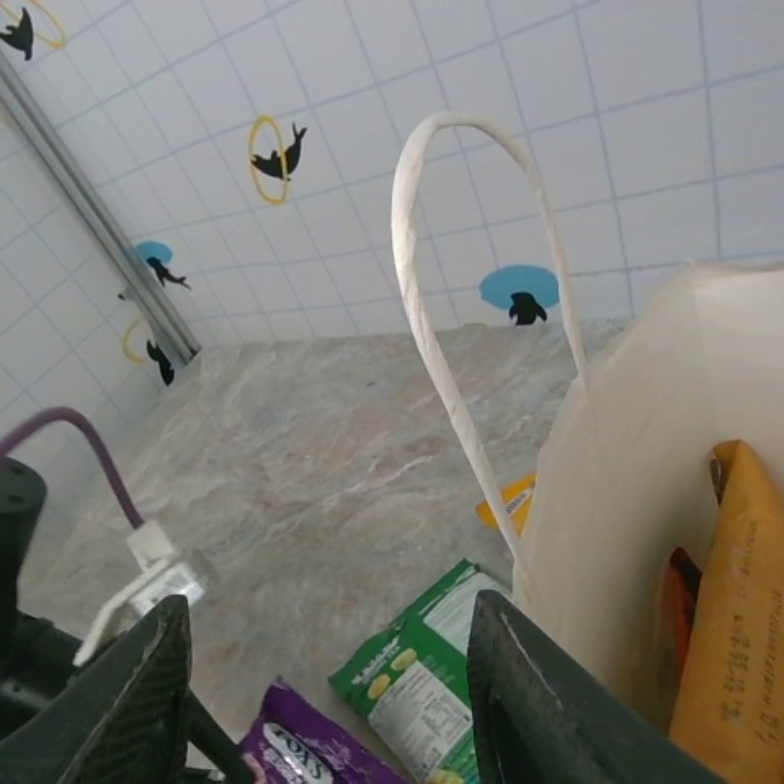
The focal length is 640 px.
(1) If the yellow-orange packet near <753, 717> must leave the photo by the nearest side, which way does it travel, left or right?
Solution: right
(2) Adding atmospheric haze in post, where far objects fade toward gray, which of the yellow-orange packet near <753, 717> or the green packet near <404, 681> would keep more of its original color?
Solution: the yellow-orange packet
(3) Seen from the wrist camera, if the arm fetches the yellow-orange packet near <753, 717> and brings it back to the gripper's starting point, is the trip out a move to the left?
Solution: no
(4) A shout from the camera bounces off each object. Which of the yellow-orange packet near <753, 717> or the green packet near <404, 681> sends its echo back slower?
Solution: the green packet
